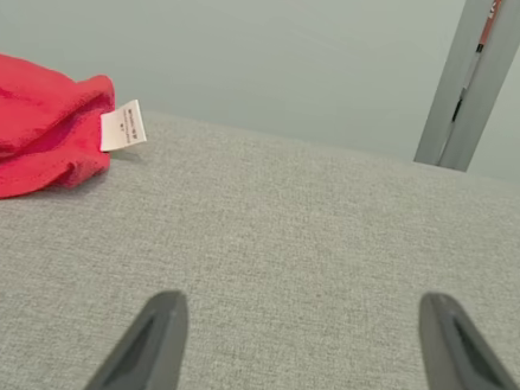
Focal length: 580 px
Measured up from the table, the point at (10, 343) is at 0.0 cm.
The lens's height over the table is 17.8 cm.
